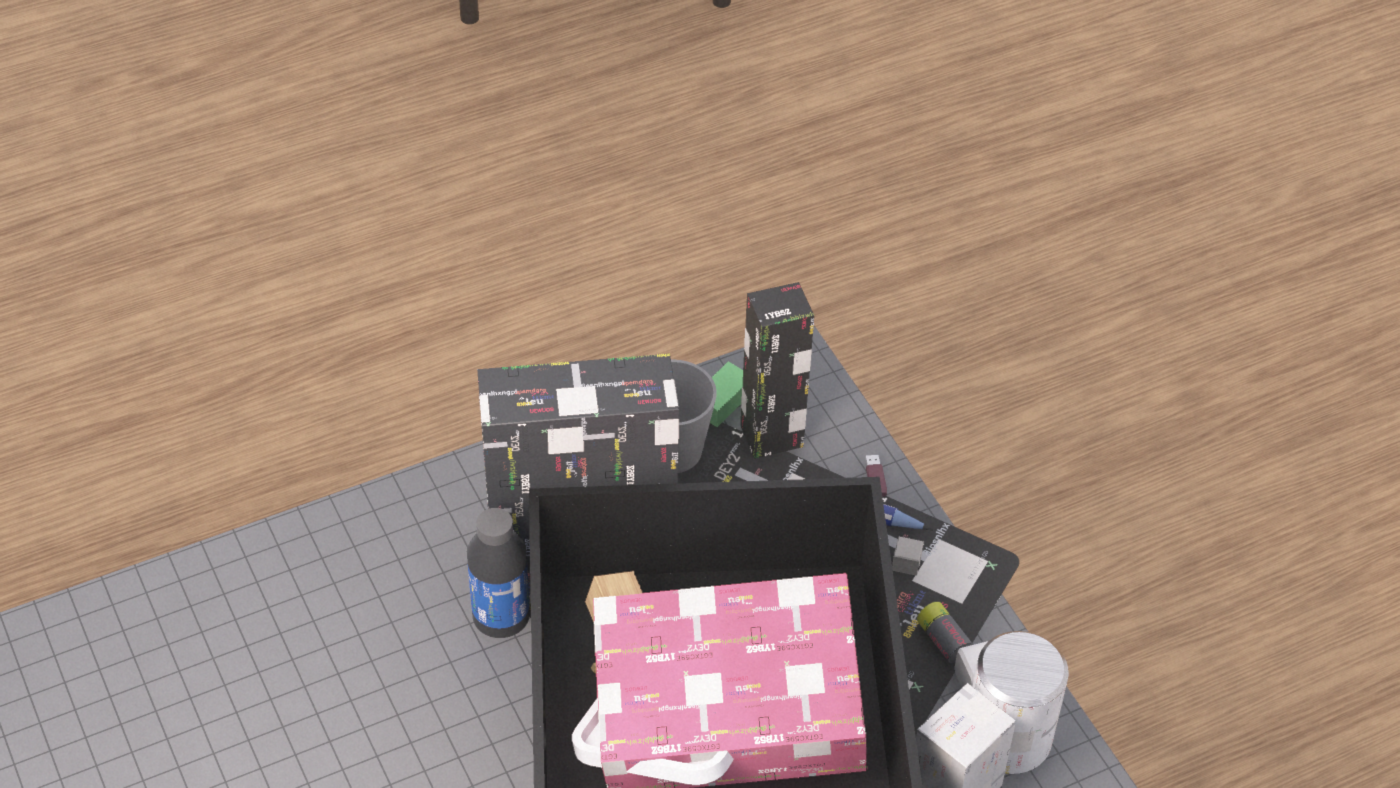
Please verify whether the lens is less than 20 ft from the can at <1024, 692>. yes
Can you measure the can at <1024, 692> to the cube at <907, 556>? 0.8 ft
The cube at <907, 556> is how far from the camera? 6.9 ft
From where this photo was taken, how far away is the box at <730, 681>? 6.3 ft
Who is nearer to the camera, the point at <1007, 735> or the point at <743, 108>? the point at <1007, 735>
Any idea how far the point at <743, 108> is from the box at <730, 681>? 5.5 ft
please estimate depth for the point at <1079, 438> 10.1 ft
